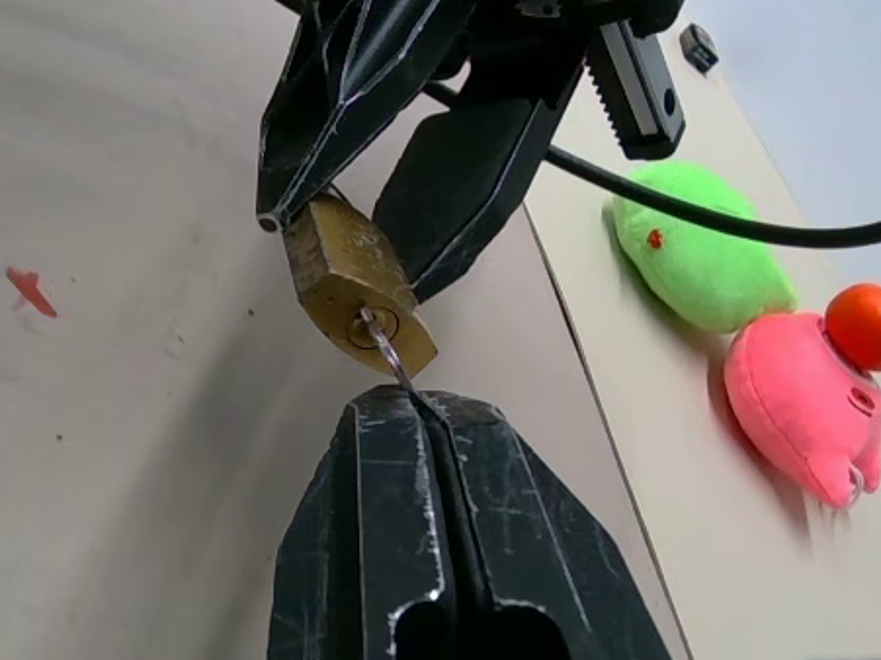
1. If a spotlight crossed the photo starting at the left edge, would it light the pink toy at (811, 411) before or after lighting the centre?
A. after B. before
A
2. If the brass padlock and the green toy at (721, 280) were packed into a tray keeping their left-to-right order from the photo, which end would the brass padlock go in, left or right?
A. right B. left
B
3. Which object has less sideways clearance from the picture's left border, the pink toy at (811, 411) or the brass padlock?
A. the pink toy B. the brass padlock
B
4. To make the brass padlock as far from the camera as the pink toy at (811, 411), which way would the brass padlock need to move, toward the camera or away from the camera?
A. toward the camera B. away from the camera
B
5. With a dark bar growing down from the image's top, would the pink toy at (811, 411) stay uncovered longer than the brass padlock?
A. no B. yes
B
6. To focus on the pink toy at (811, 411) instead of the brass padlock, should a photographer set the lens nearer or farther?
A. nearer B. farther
B
